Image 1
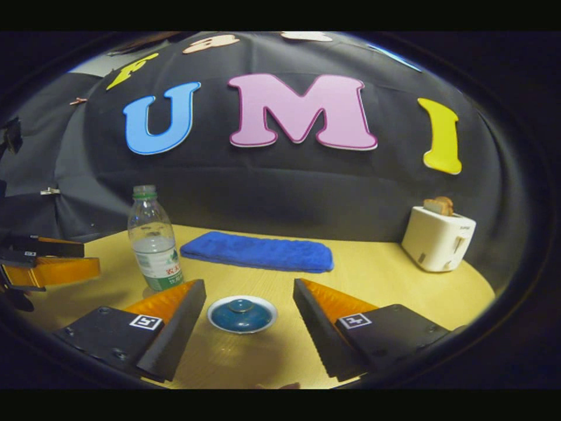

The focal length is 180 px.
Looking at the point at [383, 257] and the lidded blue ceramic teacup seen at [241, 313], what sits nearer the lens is the lidded blue ceramic teacup seen at [241, 313].
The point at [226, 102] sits 0.377 m from the camera.
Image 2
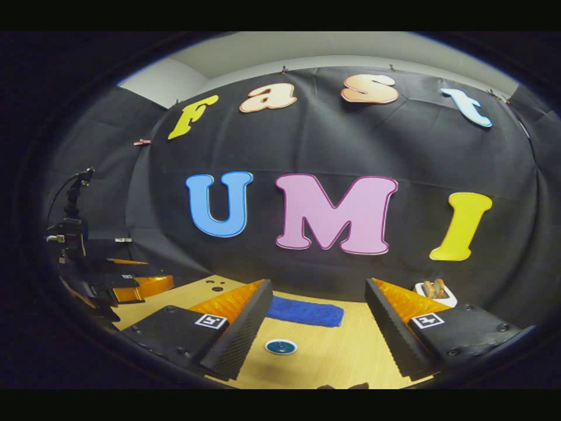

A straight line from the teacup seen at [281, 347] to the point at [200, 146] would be 0.907 m long.
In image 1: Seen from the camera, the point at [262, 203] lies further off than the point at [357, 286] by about 0.199 m.
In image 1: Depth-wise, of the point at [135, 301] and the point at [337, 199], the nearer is the point at [135, 301].
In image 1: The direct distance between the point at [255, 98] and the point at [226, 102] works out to 0.081 m.
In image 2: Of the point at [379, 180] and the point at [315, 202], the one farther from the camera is the point at [315, 202].
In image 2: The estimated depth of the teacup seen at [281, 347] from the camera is 0.366 m.
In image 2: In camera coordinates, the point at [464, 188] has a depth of 0.309 m.
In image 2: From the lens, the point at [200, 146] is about 0.672 m away.
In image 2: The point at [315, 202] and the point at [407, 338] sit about 0.492 m from each other.
